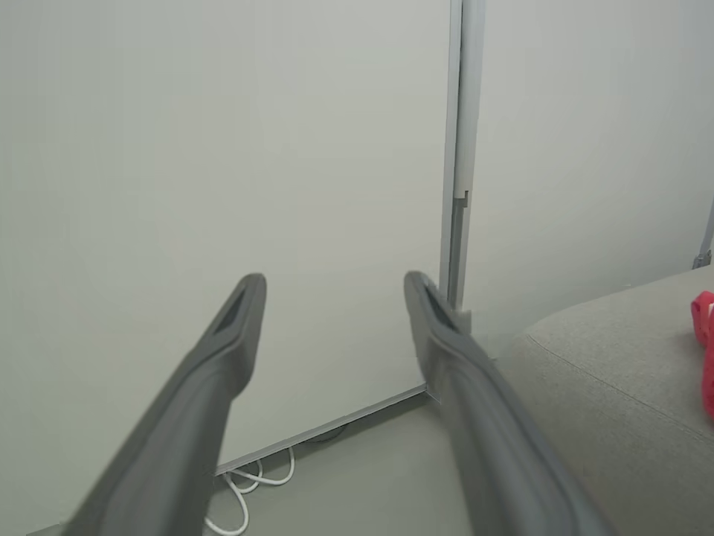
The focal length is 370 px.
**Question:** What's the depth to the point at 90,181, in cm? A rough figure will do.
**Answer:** 44 cm

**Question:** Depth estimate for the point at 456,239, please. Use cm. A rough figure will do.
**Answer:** 76 cm

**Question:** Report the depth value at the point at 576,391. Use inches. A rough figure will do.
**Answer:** 17 in

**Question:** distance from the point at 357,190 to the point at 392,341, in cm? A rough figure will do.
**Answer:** 32 cm

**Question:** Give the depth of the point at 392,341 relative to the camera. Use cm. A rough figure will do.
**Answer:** 75 cm

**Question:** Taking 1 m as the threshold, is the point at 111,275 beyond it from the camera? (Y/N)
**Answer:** N

